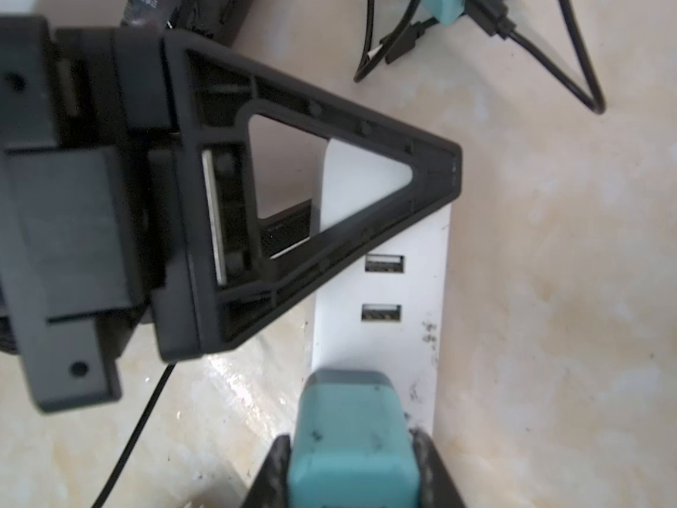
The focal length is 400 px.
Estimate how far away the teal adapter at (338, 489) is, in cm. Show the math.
Physical size: about 2.5 cm
Opposite edges: (288, 489), (419, 489)
Size in pixels = 419 - 288 = 131 px
Depth = focal length * physical size / size in pixels = 400 * 2.5 / 131 = 7.6 cm
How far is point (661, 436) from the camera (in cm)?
14.6
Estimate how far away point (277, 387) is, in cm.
17.4
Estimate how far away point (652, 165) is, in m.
0.150
